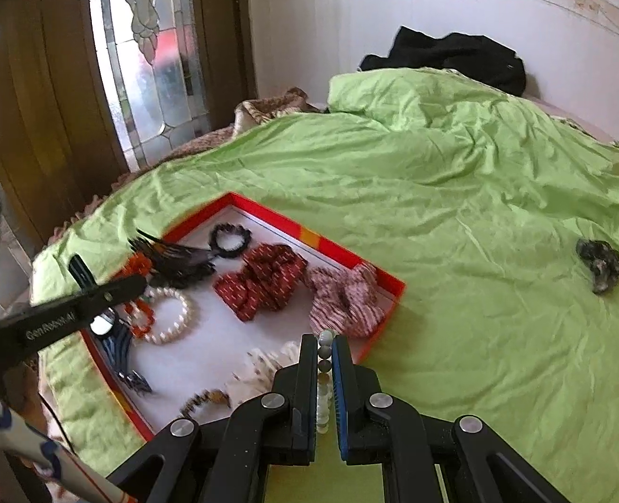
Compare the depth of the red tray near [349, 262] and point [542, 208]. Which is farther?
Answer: point [542, 208]
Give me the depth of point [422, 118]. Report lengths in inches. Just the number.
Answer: 20.1
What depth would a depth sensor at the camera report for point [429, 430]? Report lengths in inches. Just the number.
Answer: 2.7
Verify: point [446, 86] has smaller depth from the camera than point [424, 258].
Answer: Nope
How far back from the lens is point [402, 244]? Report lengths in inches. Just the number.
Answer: 14.3
